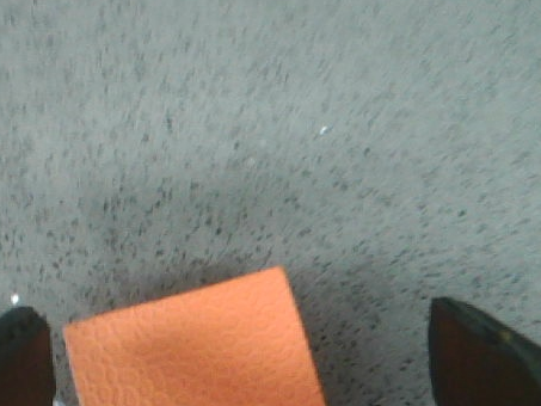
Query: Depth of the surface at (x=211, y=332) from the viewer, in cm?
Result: 15.0 centimetres
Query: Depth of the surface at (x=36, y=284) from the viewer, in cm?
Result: 20.6 centimetres
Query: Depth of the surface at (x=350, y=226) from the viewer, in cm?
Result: 23.4 centimetres
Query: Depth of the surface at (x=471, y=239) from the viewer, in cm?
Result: 24.0 centimetres
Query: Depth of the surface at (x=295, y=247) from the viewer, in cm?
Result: 22.7 centimetres
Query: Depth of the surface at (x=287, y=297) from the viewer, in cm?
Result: 15.6 centimetres
